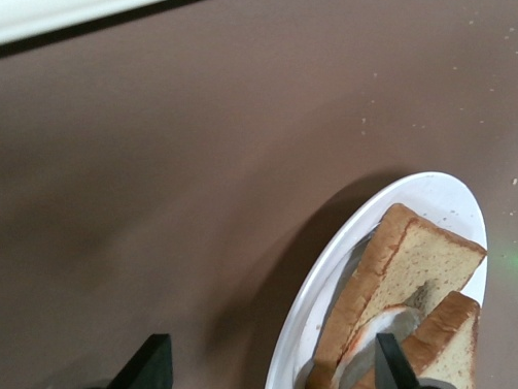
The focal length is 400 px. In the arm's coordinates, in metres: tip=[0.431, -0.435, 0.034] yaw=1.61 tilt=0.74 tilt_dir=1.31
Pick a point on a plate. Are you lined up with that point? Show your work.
Plate: pixel (438, 196)
Where the gripper would land, going straight down: (226, 310)
Gap right in the image ≈ 0.145 m
Gap up in the image ≈ 0.031 m
Image right, in the arm's axes = (cos(yaw), sin(yaw)) = (cos(1.61), sin(1.61)) = (-0.039, 0.999)
Image up, in the arm's axes = (-sin(yaw), cos(yaw)) = (-0.999, -0.039)
Move = gap right × image right + gap up × image up = 0.145 × (-0.039, 0.999) + 0.031 × (-0.999, -0.039) = (-0.037, 0.144) m
Goal = tip + move = (0.431, -0.435) + (-0.037, 0.144) = (0.394, -0.291) m
Length of the move = √((-0.037)² + 0.144²) = 0.149 m
Lined up (within 0.02 m)? 0.149 ≥ 0.02, so no
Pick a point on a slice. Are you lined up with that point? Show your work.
Slice: pixel (413, 262)
Where the gripper would land, going straight down: (226, 310)
Gap right in the image ≈ 0.108 m
Gap up in the image ≈ 0.000 m
Image right, in the arm's axes = (cos(yaw), sin(yaw)) = (cos(1.61), sin(1.61)) = (-0.039, 0.999)
Image up, in the arm's axes = (-sin(yaw), cos(yaw)) = (-0.999, -0.039)
Move = gap right × image right + gap up × image up = 0.108 × (-0.039, 0.999) + 0.000 × (-0.999, -0.039) = (-0.004, 0.108) m
Goal = tip + move = (0.431, -0.435) + (-0.004, 0.108) = (0.427, -0.327) m
Length of the move = √((-0.004)² + 0.108²) = 0.108 m
Lined up (within 0.02 m)? 0.108 ≥ 0.02, so no
